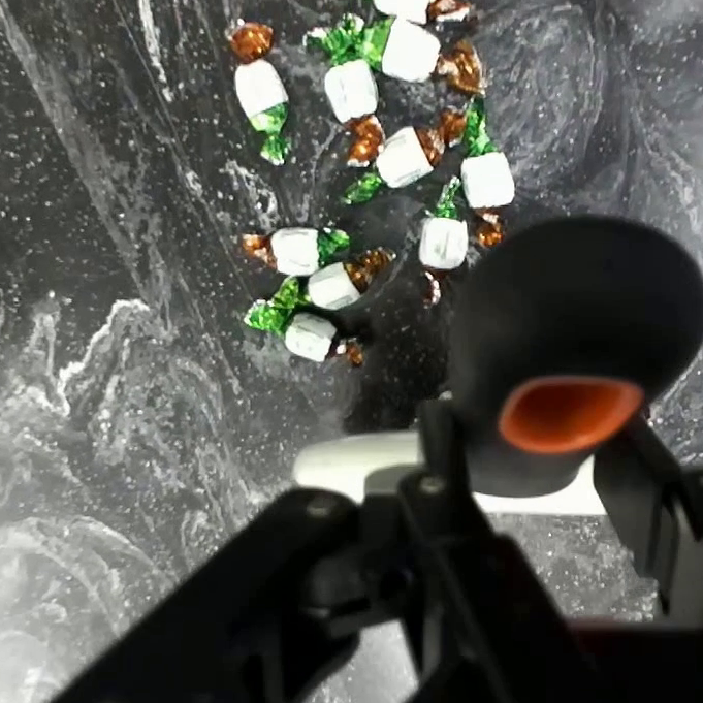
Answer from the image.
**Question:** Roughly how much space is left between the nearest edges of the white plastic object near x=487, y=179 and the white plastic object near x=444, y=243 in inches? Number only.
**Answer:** 0.4

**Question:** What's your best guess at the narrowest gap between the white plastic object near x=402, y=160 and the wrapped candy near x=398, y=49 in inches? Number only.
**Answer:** 0.8

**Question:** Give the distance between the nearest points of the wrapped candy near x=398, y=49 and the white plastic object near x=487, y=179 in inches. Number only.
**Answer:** 1.0

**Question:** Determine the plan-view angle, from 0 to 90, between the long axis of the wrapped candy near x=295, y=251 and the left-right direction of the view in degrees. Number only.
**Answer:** 2

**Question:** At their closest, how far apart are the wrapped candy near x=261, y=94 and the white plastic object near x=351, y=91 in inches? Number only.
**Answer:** 0.7

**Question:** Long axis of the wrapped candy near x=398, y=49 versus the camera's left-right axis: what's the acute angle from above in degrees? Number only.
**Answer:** 12

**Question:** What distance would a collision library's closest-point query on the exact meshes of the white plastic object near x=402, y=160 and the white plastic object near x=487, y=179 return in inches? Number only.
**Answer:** 0.5

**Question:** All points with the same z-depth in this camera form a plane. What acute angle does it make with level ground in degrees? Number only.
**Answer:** 25

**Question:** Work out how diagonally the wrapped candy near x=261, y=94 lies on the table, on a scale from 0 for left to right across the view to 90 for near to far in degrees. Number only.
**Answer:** 72

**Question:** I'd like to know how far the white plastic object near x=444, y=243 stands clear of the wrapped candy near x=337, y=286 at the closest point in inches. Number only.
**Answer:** 0.6

